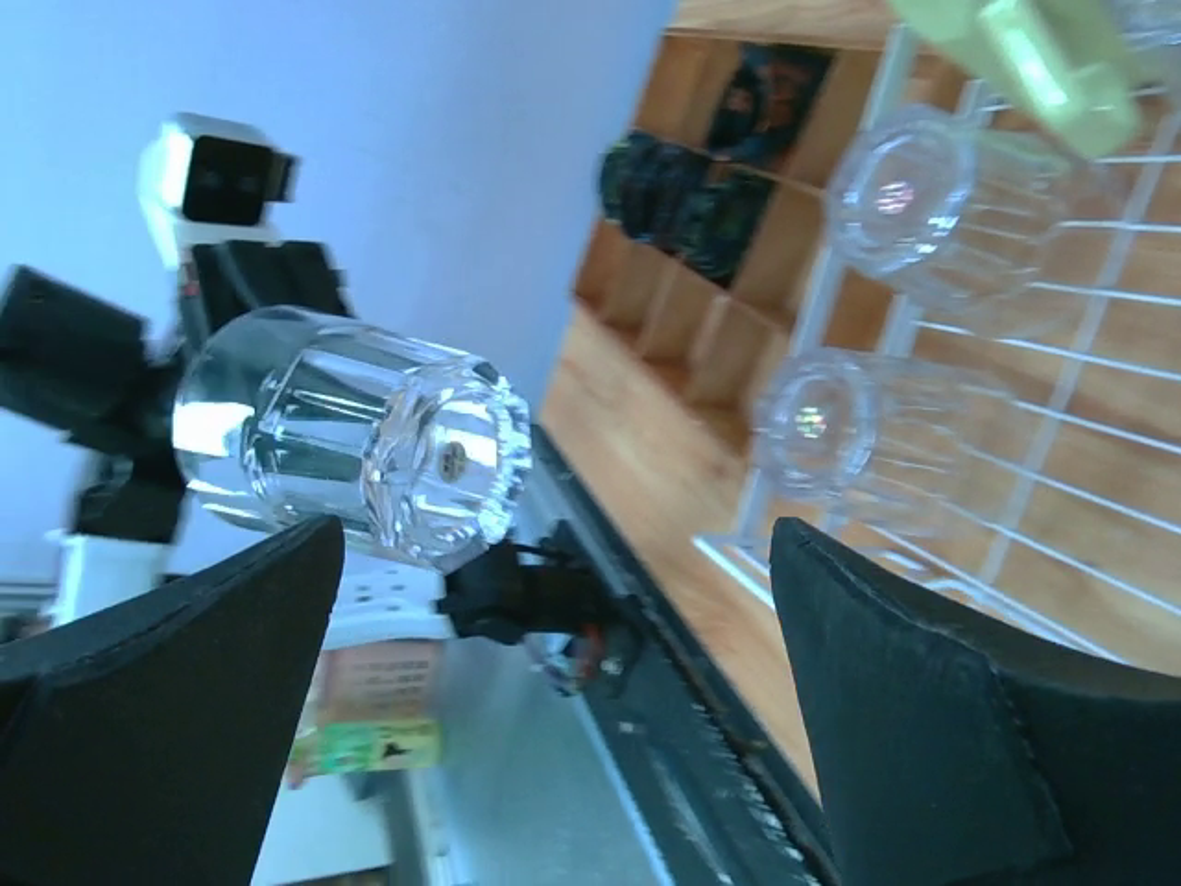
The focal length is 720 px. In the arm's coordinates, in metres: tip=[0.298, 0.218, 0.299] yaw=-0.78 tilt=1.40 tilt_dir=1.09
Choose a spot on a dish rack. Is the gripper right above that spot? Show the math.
Dish rack: at (1076, 563)
Spot straight below the gripper: (1178, 613)
Error right in the picture ≈ -0.029 m
Error up in the picture ≈ 0.023 m
Picture right, in the arm's axes = (cos(yaw), sin(yaw)) = (cos(-0.78), sin(-0.78)) = (0.711, -0.703)
Picture up, in the arm's axes = (-sin(yaw), cos(yaw)) = (0.703, 0.711)
Move = error right × picture right + error up × picture up = -0.029 × (0.711, -0.703) + 0.023 × (0.703, 0.711) = (-0.004, 0.037) m
Goal = tip + move = (0.298, 0.218) + (-0.004, 0.037) = (0.294, 0.255) m
Distance to move = √((-0.004)² + 0.037²) = 0.037 m
Lined up (within 0.02 m)? 0.037 ≥ 0.02, so no
